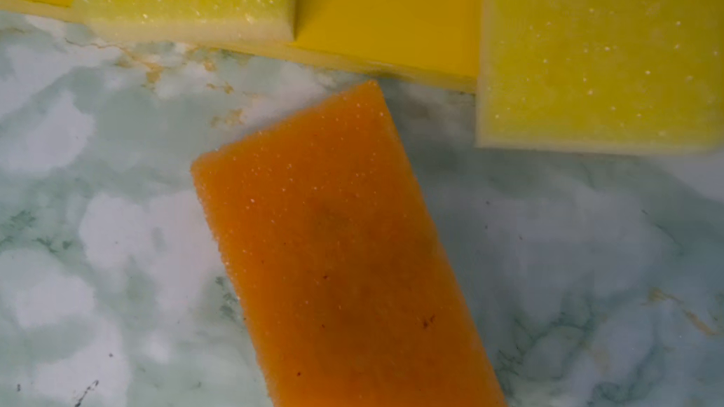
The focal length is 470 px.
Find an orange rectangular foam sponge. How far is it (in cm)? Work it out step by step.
Position in the image: (369, 352)
Edge pixels: (251, 338), (447, 260)
Size in the image = sqrt((447 - 251)^2 + (338 - 260)^2) = 211 px
Real size ≈ 6.8 cm
Distance = focal length * real size / size in the image = 470 * 6.8 / 211 = 15.1 cm
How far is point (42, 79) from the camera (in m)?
0.187
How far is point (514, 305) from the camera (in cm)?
17.2
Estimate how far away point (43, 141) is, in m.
0.185
